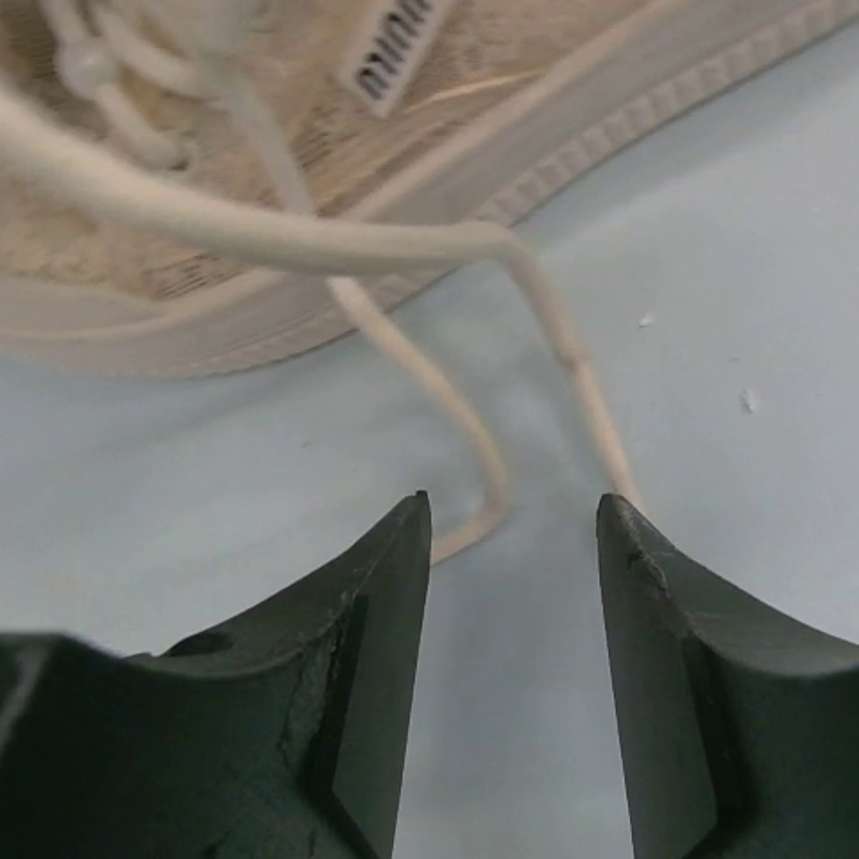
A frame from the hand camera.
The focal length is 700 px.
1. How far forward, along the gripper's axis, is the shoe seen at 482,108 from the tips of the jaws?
Around 2.8 cm forward.
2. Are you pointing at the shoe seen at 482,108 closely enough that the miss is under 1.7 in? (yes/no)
no
